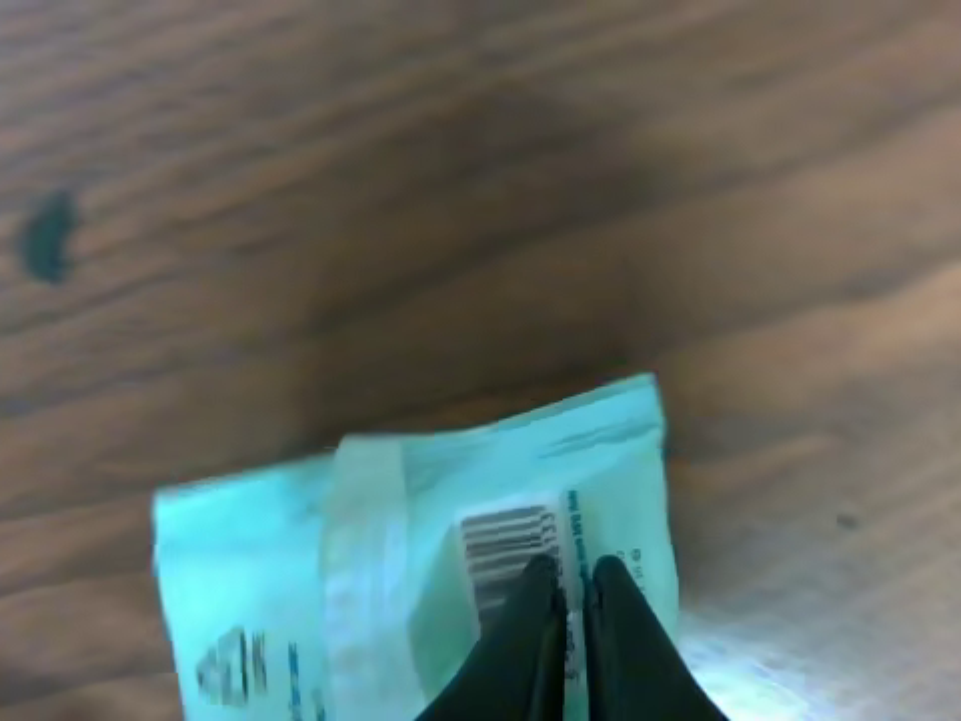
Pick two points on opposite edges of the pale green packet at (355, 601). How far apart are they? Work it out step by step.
Actual size ≈ 8.2 cm
Edge pixels: (171, 641), (671, 535)
Apparent size = √((671 - 171)² + (641 - 535)²) = 511 px
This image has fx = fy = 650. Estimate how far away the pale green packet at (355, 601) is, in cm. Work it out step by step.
Depth = focal length × actual size / apparent size = 650 × 8.2 / 511 = 10.4 cm
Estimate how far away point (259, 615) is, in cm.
10.0
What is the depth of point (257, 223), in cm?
11.2
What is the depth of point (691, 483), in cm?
11.2
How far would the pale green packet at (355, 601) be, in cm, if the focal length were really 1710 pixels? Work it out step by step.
Depth = focal length × actual size / apparent size = 1710 × 8.2 / 511 = 27.4 cm
